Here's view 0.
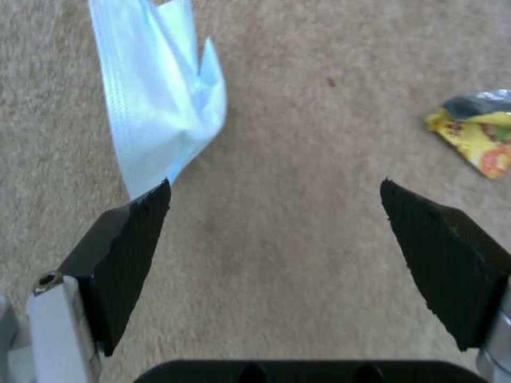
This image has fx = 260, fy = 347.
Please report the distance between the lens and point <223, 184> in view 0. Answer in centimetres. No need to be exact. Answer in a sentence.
The camera sees point <223, 184> in view 0 at a depth of 20 cm.

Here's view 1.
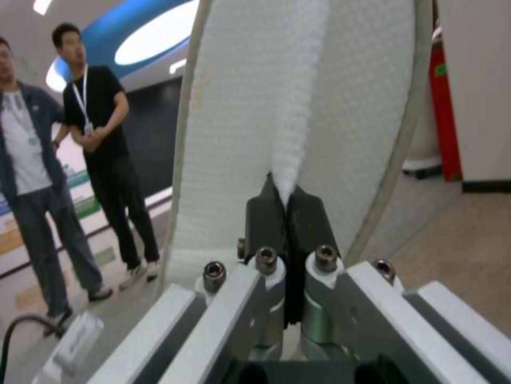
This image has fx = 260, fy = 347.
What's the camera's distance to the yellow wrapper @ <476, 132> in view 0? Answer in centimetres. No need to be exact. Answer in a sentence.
The distance from the camera to the yellow wrapper @ <476, 132> in view 0 is 23 cm.

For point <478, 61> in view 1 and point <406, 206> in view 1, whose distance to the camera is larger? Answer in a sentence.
Looking at point <478, 61> in view 1 and point <406, 206> in view 1, the one further back is point <406, 206> in view 1.

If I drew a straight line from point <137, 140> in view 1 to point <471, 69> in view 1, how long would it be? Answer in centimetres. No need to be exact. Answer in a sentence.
Measured point to point, point <137, 140> in view 1 and point <471, 69> in view 1 are 457 cm apart.

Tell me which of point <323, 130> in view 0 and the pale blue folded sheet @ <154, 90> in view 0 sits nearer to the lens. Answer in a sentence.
Of point <323, 130> in view 0 and the pale blue folded sheet @ <154, 90> in view 0, the one in front from the camera's view is the pale blue folded sheet @ <154, 90> in view 0.

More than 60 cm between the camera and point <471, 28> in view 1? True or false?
True

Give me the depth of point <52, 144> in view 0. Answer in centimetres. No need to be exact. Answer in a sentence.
Point <52, 144> in view 0 lies at roughly 18 cm from the camera.

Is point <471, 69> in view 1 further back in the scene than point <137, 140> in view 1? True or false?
False

